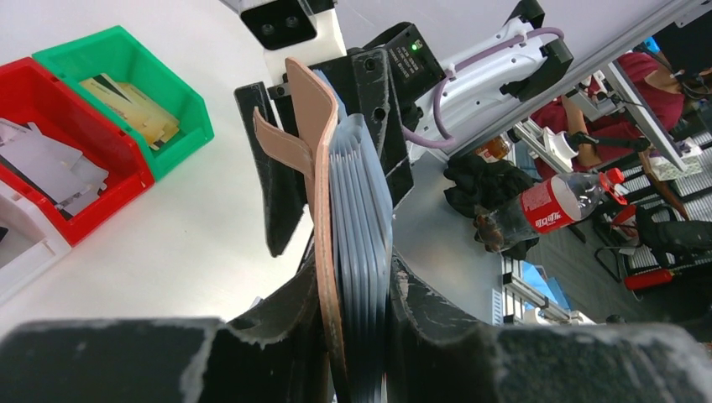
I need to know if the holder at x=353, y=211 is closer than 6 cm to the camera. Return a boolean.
false
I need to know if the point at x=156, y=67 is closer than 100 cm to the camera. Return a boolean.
true
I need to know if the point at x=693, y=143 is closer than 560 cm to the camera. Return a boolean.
true
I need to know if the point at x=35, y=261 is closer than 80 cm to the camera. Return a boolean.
true
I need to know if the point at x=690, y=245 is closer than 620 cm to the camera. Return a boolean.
true
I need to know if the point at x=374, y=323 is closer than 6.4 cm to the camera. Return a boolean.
false
